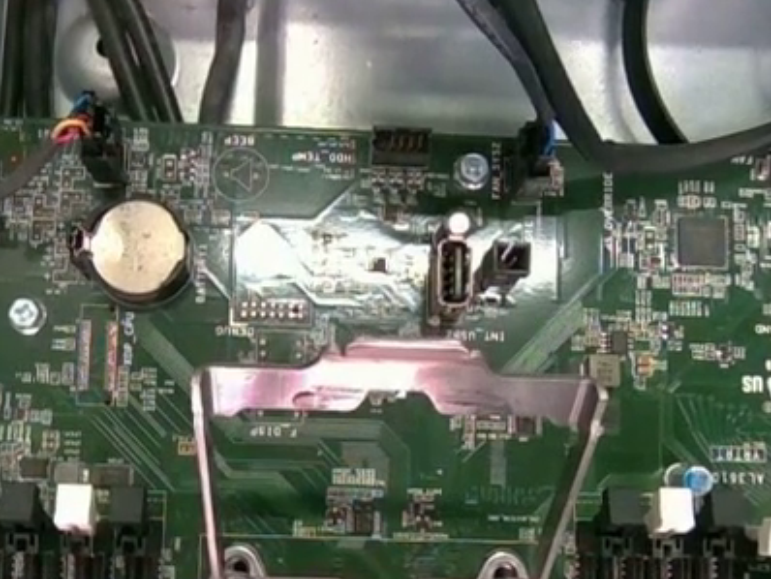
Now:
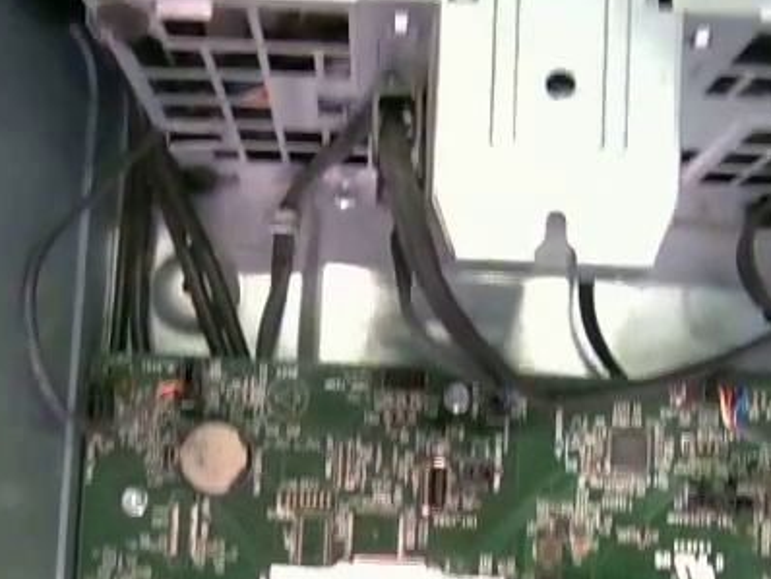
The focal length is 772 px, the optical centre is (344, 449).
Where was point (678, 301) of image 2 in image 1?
[747, 68]
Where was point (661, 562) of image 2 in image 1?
[750, 387]
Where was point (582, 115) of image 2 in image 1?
out of view
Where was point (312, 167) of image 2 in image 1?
out of view
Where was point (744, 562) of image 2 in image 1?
out of view
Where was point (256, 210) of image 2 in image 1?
out of view
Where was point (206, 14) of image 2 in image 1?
out of view
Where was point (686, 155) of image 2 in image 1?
out of view
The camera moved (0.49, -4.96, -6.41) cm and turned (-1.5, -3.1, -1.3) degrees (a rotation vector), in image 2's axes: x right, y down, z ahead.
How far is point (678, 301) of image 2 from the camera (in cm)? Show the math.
Same point in image 1: (747, 68)
Lens distortion: small
With the camera's turn undone = (747, 68) rotated by (1.5, 3.1, 1.3) degrees = (817, 40)
Parallax in y = 40 − 301 = -261 px
Pixels from centre = 40 − 449 = -409 px
Depth = (focal length × move down − pixels from centre × move ahead) ÷ parallax = (772 × (-4.96) − (-409) × (-6.41)) ÷ (-261) = (-3829.12 − 2621.69) ÷ (-261) = -6450.81 ÷ (-261) = 24.7 cm
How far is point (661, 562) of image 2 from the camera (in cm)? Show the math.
Same point in image 1: (750, 387)
Lens distortion: small
With the camera's turn undone = (750, 387) rotated by (1.5, 3.1, 1.3) degrees = (808, 374)
Parallax in y = 374 − 562 = -188 px
Pixels from centre = 374 − 449 = -75 px
Depth = (focal length × move down − pixels from centre × move ahead) ÷ parallax = (772 × (-4.96) − (-75) × (-6.41)) ÷ (-188) = (-3829.12 − 480.75) ÷ (-188) = -4309.87 ÷ (-188) = 22.9 cm
